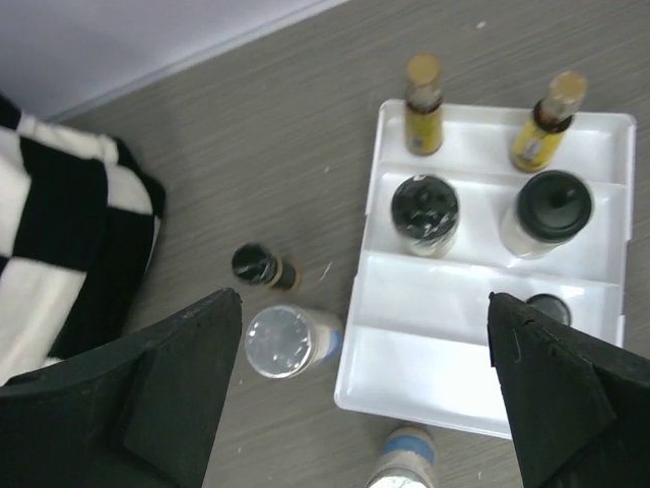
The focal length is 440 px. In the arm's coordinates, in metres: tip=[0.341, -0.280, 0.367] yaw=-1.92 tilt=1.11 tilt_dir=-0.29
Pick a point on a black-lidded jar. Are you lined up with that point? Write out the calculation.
Black-lidded jar: pixel (426, 208)
Going straight down, the gripper lands at: (403, 334)
Error right in the picture ≈ 0.026 m
Error up in the picture ≈ 0.106 m
Picture right, in the arm's axes = (cos(yaw), sin(yaw)) = (cos(-1.92), sin(-1.92)) = (-0.342, -0.940)
Picture up, in the arm's axes = (-sin(yaw), cos(yaw)) = (0.940, -0.342)
Move = error right × picture right + error up × picture up = 0.026 × (-0.342, -0.940) + 0.106 × (0.940, -0.342) = (0.091, -0.061) m
Goal = tip + move = (0.341, -0.280) + (0.091, -0.061) = (0.432, -0.341) m
Length of the move = √(0.091² + (-0.061)²) = 0.110 m
Lined up (within 0.02 m)? 0.110 ≥ 0.02, so no
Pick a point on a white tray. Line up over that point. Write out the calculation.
White tray: pixel (416, 375)
Going straight down, the gripper lands at: (403, 334)
Error right in the picture ≈ 0.014 m
Error up in the picture ≈ -0.043 m
Picture right, in the arm's axes = (cos(yaw), sin(yaw)) = (cos(-1.92), sin(-1.92)) = (-0.342, -0.940)
Picture up, in the arm's axes = (-sin(yaw), cos(yaw)) = (0.940, -0.342)
Move = error right × picture right + error up × picture up = 0.014 × (-0.342, -0.940) + (-0.043) × (0.940, -0.342) = (-0.045, 0.002) m
Goal = tip + move = (0.341, -0.280) + (-0.045, 0.002) = (0.296, -0.278) m
Length of the move = √((-0.045)² + 0.002²) = 0.045 m
Lined up before the move (within 0.02 m)? 0.045 ≥ 0.02, so no
